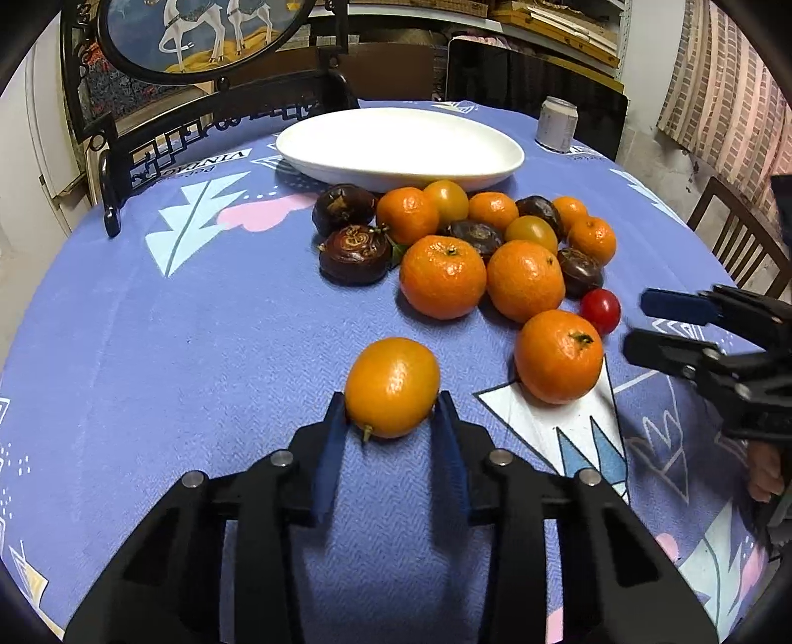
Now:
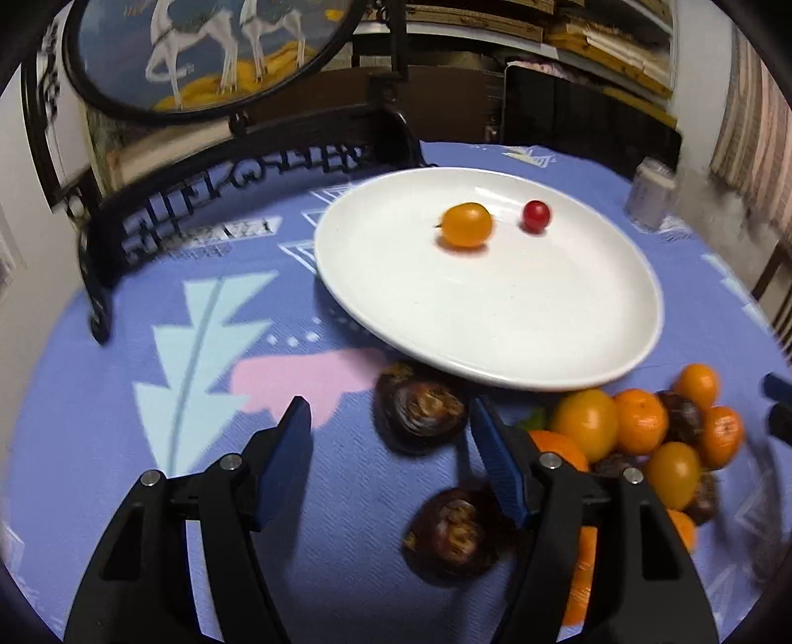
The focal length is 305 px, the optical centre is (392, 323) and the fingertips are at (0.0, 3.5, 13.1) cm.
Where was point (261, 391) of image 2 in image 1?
[237, 219]
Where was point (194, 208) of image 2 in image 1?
[187, 144]
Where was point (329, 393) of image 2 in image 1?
[282, 212]
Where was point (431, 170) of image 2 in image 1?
[360, 109]
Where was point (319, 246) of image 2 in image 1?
[279, 147]
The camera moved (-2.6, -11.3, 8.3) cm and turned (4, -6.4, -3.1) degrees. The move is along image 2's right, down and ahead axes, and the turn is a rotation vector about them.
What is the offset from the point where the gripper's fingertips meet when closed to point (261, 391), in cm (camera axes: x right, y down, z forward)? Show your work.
Match in image 1: (237, 219)
Lens distortion: too large to triangulate
Depth: about 15.2 cm
Right of the camera: about -7.1 cm
Down from the camera: about 3.7 cm
Offset = (right, down, depth) - fingertips = (-7.1, 3.7, 15.2) - (0.0, 3.5, 13.1) = (-7.1, 0.2, 2.1) cm
Between the fingers? no
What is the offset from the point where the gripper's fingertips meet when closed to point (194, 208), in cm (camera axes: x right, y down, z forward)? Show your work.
Match in image 1: (187, 144)
Lens distortion: too large to triangulate
Depth: about 24.0 cm
Right of the camera: about -19.6 cm
Down from the camera: about -11.4 cm
Offset = (right, down, depth) - fingertips = (-19.6, -11.4, 24.0) - (0.0, 3.5, 13.1) = (-19.6, -14.9, 10.9) cm
Between the fingers? no
